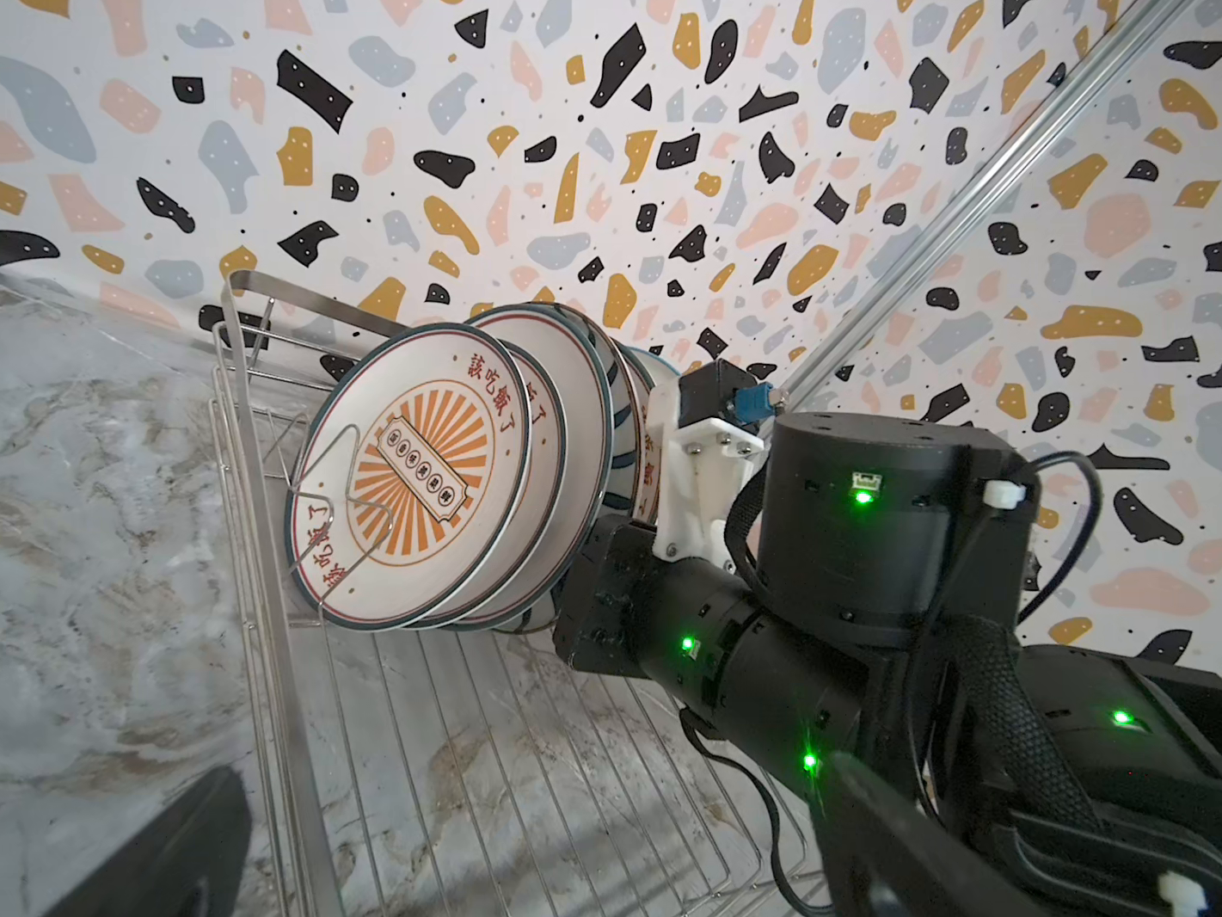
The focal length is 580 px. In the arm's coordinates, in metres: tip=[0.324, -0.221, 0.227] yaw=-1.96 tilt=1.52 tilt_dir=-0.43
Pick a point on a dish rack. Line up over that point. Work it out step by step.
Dish rack: at (496, 809)
Going straight down, the gripper lands: below the picture
Offset right in the picture ≈ 0.119 m
Offset up in the picture ≈ 0.139 m
Picture right, in the arm's axes = (cos(yaw), sin(yaw)) = (cos(-1.96), sin(-1.96)) = (-0.379, -0.925)
Picture up, in the arm's axes = (-sin(yaw), cos(yaw)) = (0.925, -0.379)
Move = offset right · picture right + offset up · picture up = 0.119 · (-0.379, -0.925) + 0.139 · (0.925, -0.379) = (0.083, -0.163) m
New position = tip + move = (0.324, -0.221) + (0.083, -0.163) = (0.407, -0.384) m
Distance to move = √(0.083² + (-0.163)²) = 0.183 m
Lined up to begin with (within 0.02 m)? 0.183 ≥ 0.02, so no
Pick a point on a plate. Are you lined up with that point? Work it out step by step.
Plate: at (410, 479)
Going straight down, the gripper lands: below the picture
Offset right in the picture ≈ -0.007 m
Offset up in the picture ≈ 0.239 m
Picture right, in the arm's axes = (cos(yaw), sin(yaw)) = (cos(-1.96), sin(-1.96)) = (-0.379, -0.925)
Picture up, in the arm's axes = (-sin(yaw), cos(yaw)) = (0.925, -0.379)
Move = offset right · picture right + offset up · picture up = -0.007 · (-0.379, -0.925) + 0.239 · (0.925, -0.379) = (0.224, -0.084) m
New position = tip + move = (0.324, -0.221) + (0.224, -0.084) = (0.548, -0.305) m
Distance to move = √(0.224² + (-0.084)²) = 0.239 m
Lined up (within 0.02 m)? 0.239 ≥ 0.02, so no
